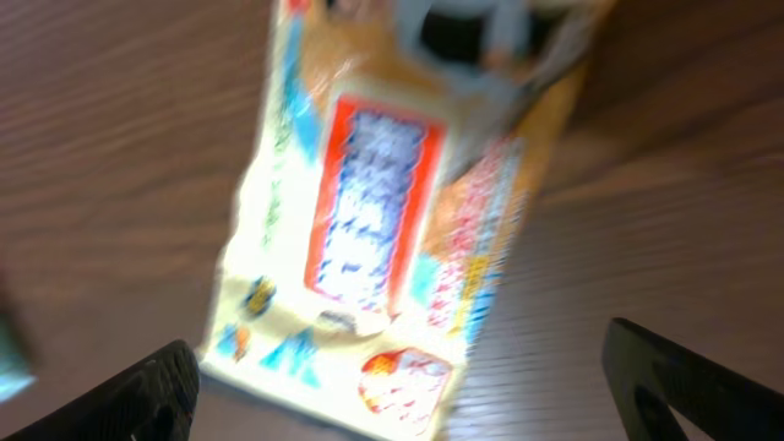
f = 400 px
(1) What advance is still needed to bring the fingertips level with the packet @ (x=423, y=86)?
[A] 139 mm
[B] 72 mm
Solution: [B]
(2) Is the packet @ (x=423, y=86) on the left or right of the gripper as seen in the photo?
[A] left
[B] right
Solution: [B]
